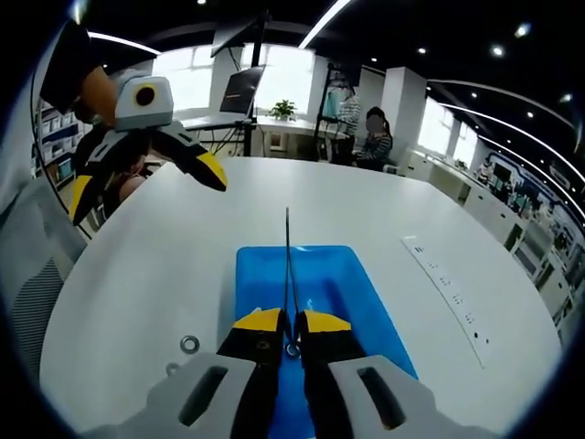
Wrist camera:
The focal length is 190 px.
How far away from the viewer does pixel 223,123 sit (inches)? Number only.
23.4
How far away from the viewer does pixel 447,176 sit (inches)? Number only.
83.8
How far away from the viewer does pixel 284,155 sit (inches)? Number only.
117.1
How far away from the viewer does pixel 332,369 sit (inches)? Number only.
2.0
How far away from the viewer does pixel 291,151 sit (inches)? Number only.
108.2
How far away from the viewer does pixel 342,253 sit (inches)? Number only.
8.0
